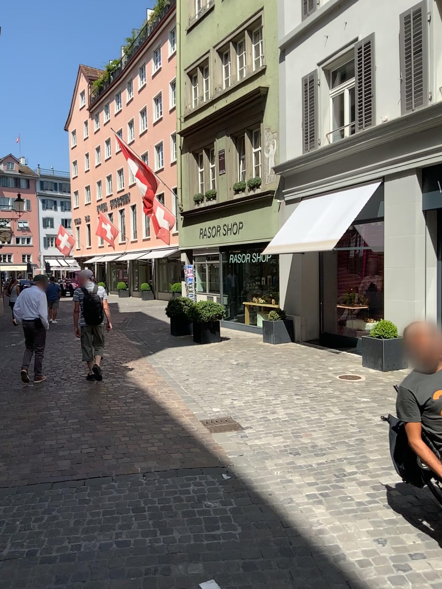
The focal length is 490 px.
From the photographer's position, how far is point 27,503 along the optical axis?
3459 mm

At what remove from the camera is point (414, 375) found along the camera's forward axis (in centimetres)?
317

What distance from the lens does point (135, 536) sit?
301cm

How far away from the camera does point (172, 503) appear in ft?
11.2

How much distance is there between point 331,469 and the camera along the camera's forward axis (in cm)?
400

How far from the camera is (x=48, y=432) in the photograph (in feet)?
16.0

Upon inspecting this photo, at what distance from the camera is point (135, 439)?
472 centimetres

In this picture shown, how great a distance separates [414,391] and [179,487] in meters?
1.85

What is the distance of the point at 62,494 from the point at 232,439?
1.68 metres

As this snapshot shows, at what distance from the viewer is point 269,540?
297cm

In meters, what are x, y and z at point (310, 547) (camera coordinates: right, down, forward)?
(0.53, 1.51, 2.90)

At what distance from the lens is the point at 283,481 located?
3.81 metres

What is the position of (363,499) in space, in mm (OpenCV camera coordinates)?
(1007, 1467, 3486)

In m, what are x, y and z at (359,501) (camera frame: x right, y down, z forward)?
(0.97, 1.47, 3.45)
